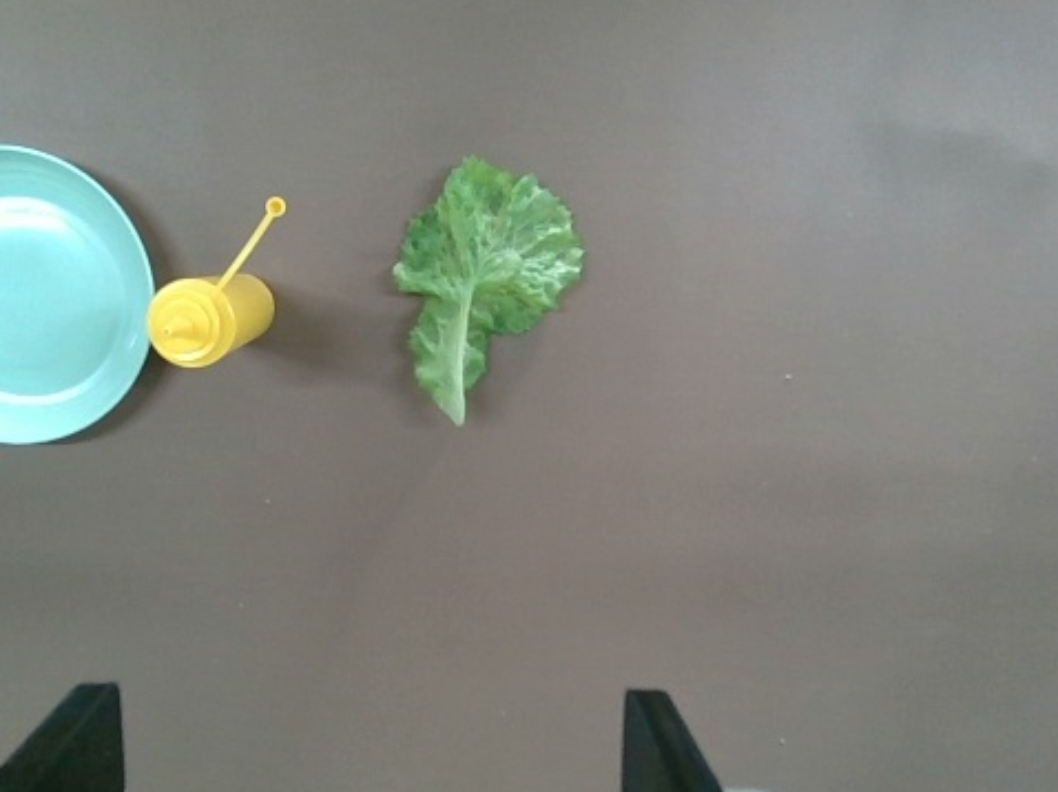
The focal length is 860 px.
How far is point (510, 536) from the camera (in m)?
0.624
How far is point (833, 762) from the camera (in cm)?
65.5
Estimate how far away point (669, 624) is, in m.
0.636
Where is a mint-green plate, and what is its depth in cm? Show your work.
Position in the image: (5, 288)
Edge pixels: (5, 147), (5, 441)
Size in the image = 441 − 147 = 294 px
True size ≈ 19.8 cm
Distance = focal length × true size ÷ size in the image = 860 × 19.8 ÷ 294 = 57.9 cm
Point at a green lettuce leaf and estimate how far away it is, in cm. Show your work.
Position in the image: (492, 255)
Edge pixels: (412, 353), (546, 188)
Size in the image = √((546 − 412)² + (353 − 188)²) = 213 px
True size ≈ 14.3 cm
Distance = focal length × true size ÷ size in the image = 860 × 14.3 ÷ 213 = 57.7 cm
